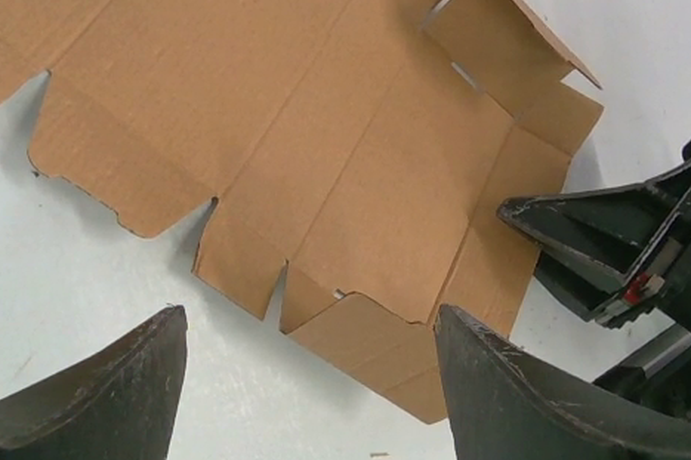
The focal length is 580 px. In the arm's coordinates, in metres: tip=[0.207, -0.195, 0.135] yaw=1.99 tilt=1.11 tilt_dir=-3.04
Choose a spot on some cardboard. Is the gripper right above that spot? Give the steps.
Cardboard: at (224, 49)
Spot straight below the gripper: (157, 313)
Gap right in the image ≈ 0.028 m
Gap up in the image ≈ 0.127 m
Image right, in the arm's axes = (cos(yaw), sin(yaw)) = (cos(1.99), sin(1.99)) = (-0.407, 0.913)
Image up, in the arm's axes = (-sin(yaw), cos(yaw)) = (-0.913, -0.407)
Move = gap right × image right + gap up × image up = 0.028 × (-0.407, 0.913) + 0.127 × (-0.913, -0.407) = (-0.127, -0.026) m
New position = tip + move = (0.207, -0.195) + (-0.127, -0.026) = (0.080, -0.221) m
Length of the move = √((-0.127)² + (-0.026)²) = 0.130 m
Lined up (within 0.02 m)? 0.130 ≥ 0.02, so no
